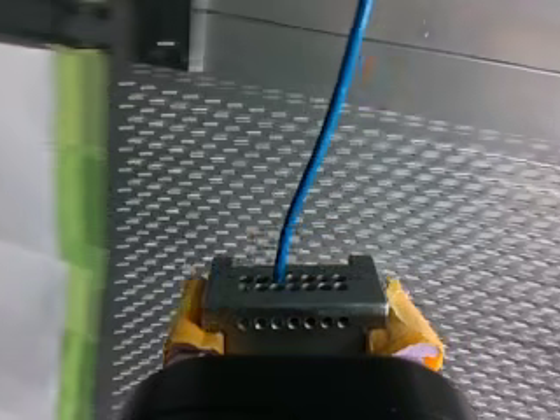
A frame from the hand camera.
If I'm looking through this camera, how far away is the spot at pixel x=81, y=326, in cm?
57.4 centimetres.

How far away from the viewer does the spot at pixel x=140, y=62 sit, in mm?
467 millimetres.

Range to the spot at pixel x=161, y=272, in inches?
20.9 inches.

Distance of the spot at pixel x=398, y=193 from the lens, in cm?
45.6 centimetres.

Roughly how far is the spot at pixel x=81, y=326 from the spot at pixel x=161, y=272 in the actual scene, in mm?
125 millimetres.

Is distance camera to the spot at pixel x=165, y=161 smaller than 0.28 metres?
No.

